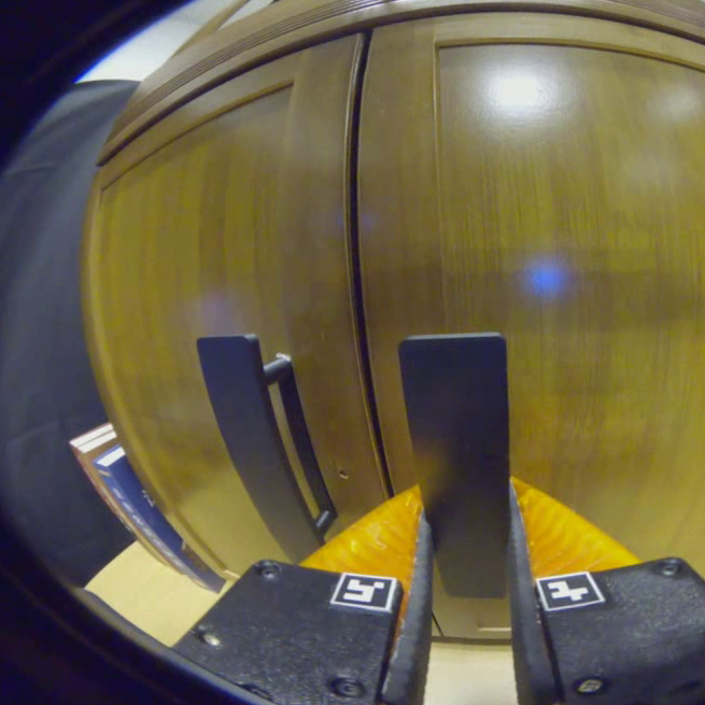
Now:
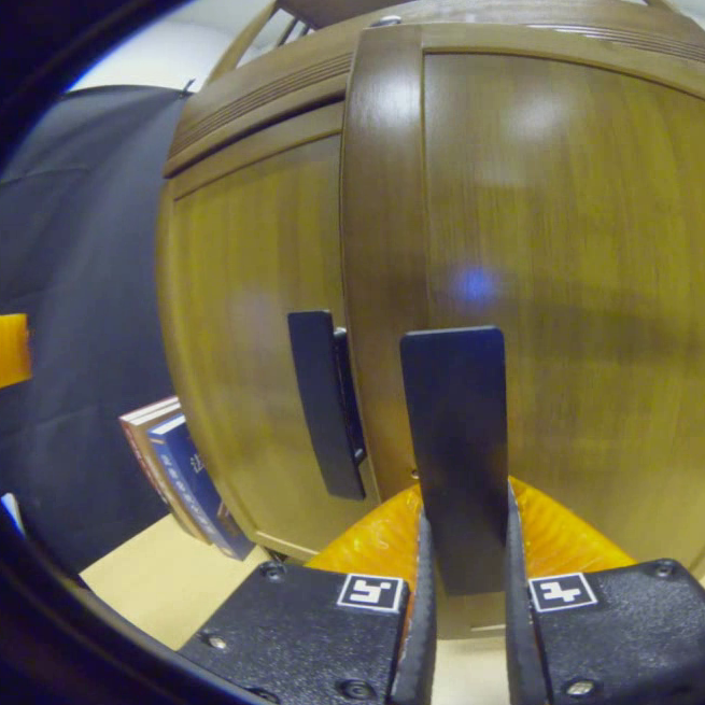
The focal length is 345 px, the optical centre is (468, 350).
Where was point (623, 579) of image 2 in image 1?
on the gripper
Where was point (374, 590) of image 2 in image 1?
on the gripper
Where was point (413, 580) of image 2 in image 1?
on the gripper
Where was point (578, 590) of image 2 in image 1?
on the gripper
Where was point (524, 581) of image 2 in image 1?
on the gripper
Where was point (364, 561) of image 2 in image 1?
on the gripper
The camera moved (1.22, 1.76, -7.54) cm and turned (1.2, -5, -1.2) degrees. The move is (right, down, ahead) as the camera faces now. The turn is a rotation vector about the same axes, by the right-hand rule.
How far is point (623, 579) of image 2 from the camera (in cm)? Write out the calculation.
Same point in image 1: it moves with the camera, so can't triangulate
Depth by eye ~ 5.9 cm
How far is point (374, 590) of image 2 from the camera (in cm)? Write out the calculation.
Same point in image 1: it moves with the camera, so can't triangulate
Depth by eye ~ 6.0 cm
